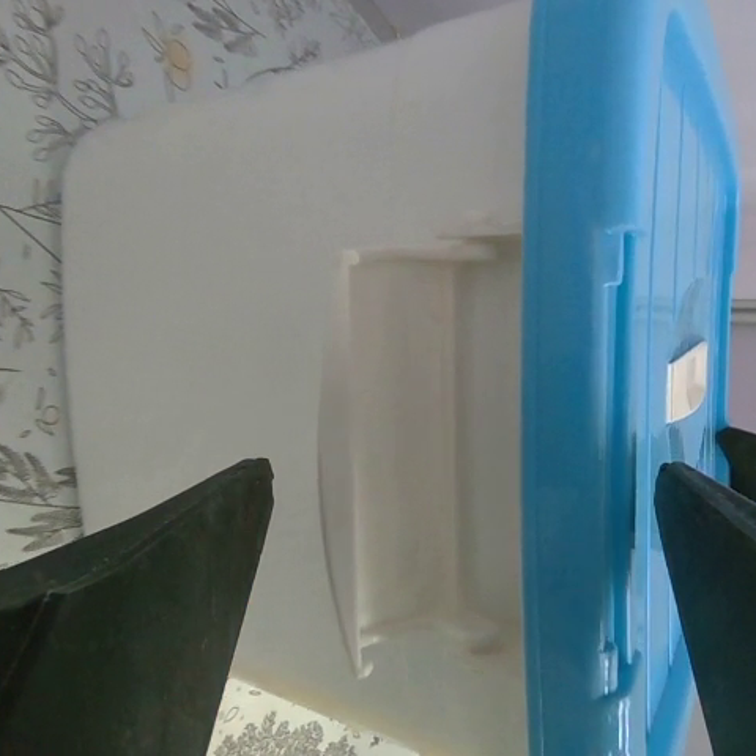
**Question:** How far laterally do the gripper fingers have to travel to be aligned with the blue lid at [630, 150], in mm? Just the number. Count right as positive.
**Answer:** 30

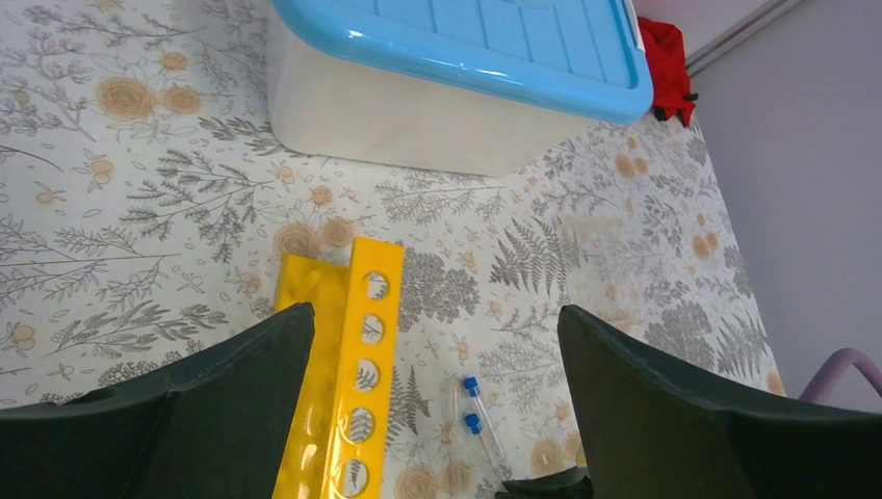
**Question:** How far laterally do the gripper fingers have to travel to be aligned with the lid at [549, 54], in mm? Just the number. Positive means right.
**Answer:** 86

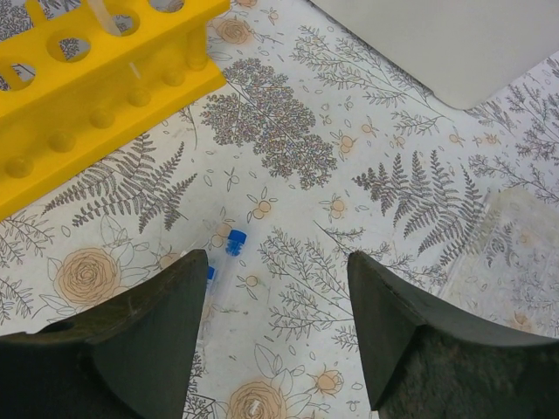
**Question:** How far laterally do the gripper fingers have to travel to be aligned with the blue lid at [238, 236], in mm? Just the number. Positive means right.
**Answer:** -29

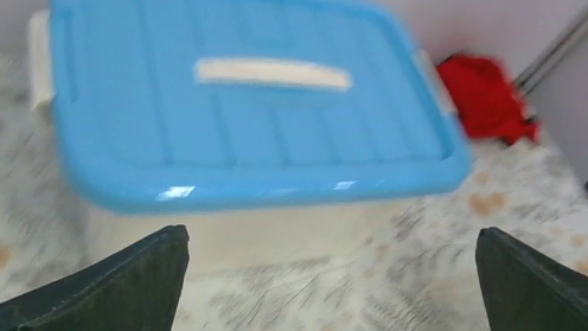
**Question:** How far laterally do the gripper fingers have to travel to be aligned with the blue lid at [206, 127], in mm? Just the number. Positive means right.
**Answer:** -91

